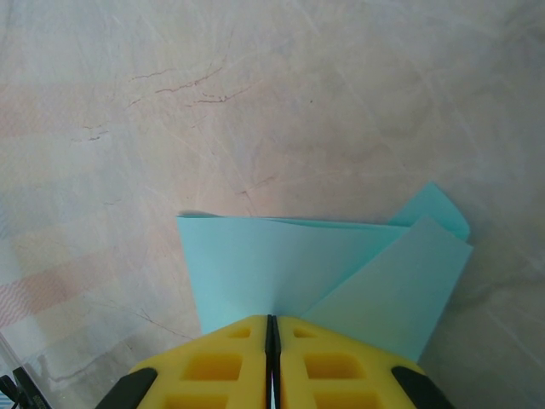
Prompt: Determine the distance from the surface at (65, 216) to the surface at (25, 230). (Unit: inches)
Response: roughly 3.6 inches

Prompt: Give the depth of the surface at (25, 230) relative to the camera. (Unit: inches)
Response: roughly 9.5 inches

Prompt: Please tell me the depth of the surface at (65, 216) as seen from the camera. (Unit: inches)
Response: roughly 7.0 inches

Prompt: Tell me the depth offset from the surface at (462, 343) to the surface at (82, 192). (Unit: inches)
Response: roughly 3.7 inches

